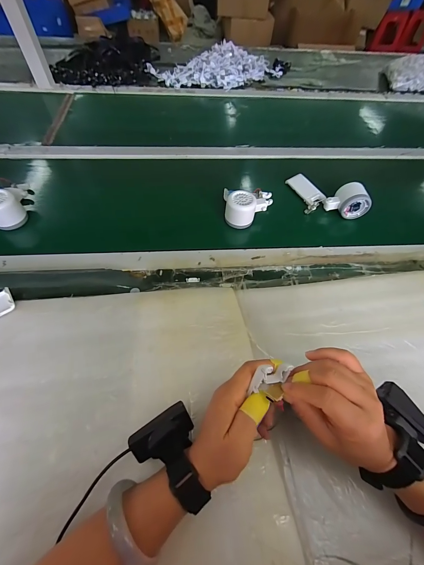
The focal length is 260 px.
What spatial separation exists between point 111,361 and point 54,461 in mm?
121

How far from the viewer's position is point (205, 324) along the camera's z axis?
1.278 feet

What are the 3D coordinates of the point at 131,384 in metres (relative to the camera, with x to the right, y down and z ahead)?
(-0.107, 0.136, 0.340)

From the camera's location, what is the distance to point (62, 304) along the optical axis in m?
0.397

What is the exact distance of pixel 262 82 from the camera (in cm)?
89.9

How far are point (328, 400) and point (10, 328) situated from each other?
16.73 inches

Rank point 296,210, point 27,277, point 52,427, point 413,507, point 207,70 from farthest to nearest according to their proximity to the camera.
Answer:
point 207,70 → point 296,210 → point 27,277 → point 52,427 → point 413,507

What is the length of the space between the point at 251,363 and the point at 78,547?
0.234 metres

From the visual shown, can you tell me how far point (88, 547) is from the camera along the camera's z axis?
0.236 metres

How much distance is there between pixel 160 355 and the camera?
359 mm

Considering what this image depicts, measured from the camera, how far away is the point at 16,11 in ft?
2.113

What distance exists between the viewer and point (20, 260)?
1.463 ft

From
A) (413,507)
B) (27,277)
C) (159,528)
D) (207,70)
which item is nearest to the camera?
(159,528)

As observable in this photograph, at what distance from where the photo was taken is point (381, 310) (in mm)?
426

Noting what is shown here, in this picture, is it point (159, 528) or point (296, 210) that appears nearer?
point (159, 528)

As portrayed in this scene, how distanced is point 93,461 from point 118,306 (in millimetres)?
200

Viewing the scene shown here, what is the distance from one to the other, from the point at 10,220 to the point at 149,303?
12.51 inches

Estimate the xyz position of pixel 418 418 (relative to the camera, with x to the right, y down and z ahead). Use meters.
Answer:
(0.232, 0.153, 0.287)

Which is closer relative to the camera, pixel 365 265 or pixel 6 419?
pixel 6 419

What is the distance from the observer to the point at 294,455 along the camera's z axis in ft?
1.032

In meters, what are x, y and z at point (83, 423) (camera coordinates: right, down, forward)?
(-0.159, 0.175, 0.315)

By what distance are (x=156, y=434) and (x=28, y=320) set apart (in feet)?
0.857

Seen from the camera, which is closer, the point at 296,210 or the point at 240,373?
the point at 240,373
